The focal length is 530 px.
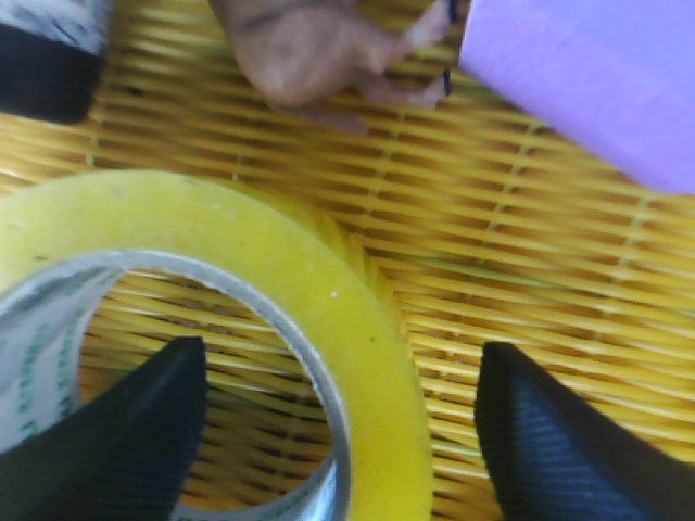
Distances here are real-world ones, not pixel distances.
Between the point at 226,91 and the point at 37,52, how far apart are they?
46mm

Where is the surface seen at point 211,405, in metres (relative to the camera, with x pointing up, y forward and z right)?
(-0.046, 0.155, -0.038)

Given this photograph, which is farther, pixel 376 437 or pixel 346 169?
pixel 346 169

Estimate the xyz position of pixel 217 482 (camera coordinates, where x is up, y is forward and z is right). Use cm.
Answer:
(-6.9, 15.7, -3.7)

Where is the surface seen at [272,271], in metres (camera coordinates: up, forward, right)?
(-0.004, 0.098, -0.013)

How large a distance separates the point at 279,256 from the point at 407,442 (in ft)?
0.138

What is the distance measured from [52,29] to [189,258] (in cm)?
5.9

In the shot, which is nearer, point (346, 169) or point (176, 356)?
point (176, 356)

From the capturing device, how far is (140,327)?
15.4 centimetres

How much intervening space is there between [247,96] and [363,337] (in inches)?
3.14

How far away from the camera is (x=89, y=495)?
75 millimetres

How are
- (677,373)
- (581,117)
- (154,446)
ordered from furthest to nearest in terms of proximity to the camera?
(677,373) → (581,117) → (154,446)

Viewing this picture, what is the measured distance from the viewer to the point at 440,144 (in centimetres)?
14.3

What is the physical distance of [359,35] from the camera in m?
0.124

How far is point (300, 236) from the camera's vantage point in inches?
3.83

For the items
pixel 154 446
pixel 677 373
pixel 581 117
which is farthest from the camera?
pixel 677 373

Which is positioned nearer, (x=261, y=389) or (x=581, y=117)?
(x=581, y=117)

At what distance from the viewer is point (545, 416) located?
0.093 meters

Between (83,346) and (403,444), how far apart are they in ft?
0.338

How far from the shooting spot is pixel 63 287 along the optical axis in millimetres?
111

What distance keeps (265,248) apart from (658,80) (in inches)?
2.77

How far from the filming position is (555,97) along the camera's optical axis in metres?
0.115

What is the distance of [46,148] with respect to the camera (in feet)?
0.493
